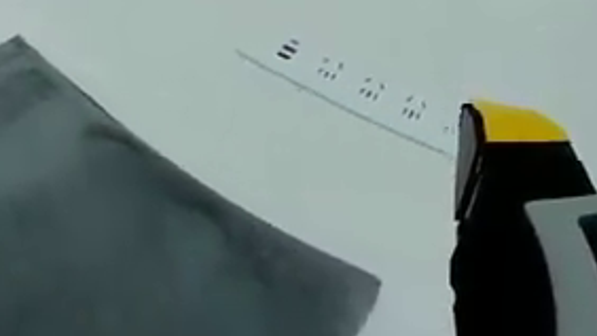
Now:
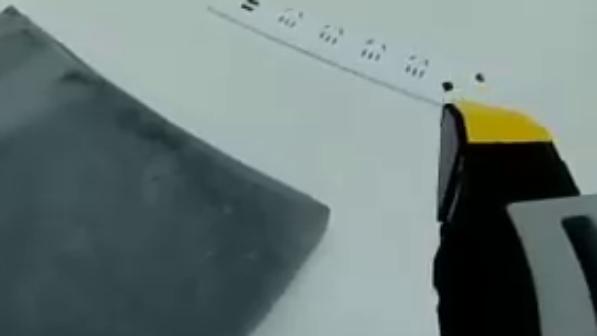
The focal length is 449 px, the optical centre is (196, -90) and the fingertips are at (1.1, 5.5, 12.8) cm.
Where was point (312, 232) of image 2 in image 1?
[363, 305]
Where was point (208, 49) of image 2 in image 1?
[243, 102]
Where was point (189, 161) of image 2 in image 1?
[233, 233]
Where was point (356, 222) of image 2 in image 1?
[403, 289]
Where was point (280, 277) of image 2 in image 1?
out of view
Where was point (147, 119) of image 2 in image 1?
[186, 187]
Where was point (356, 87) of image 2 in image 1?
[399, 149]
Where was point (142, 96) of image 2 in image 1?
[177, 159]
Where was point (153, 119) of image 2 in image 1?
[193, 187]
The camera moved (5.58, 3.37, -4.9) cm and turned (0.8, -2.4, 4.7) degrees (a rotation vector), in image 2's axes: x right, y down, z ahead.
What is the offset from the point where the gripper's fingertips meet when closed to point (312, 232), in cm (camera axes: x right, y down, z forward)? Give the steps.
Match in image 1: (363, 305)
Lens distortion: too large to triangulate
Depth: about 22.6 cm
Right of the camera: about 7.5 cm
Down from the camera: about 20.8 cm
From the fingertips = (right, down, depth) - fingertips = (7.5, 20.8, 22.6) - (1.1, 5.5, 12.8) = (6.4, 15.3, 9.8) cm
Is that point where the fingertips would close? no
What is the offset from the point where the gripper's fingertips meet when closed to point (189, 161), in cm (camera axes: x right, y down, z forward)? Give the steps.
Match in image 1: (233, 233)
Lens distortion: too large to triangulate
Depth: about 28.4 cm
Right of the camera: about -0.5 cm
Down from the camera: about 18.0 cm
From the fingertips = (right, down, depth) - fingertips = (-0.5, 18.0, 28.4) - (1.1, 5.5, 12.8) = (-1.6, 12.5, 15.6) cm
Is that point where the fingertips would close? no
